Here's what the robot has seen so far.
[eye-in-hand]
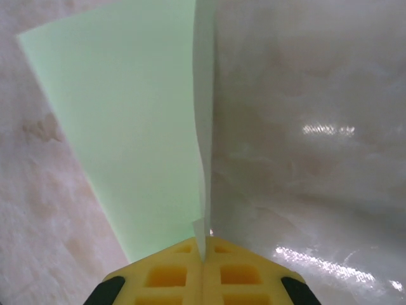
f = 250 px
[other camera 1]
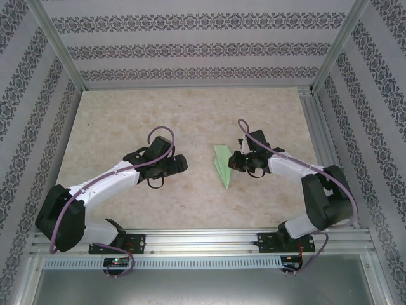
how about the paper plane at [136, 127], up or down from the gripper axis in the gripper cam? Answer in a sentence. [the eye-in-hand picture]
Camera frame says up.
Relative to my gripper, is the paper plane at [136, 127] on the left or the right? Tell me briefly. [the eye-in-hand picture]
Left, that's it.
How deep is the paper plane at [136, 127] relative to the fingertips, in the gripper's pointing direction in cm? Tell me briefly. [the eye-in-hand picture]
Approximately 8.7 cm.
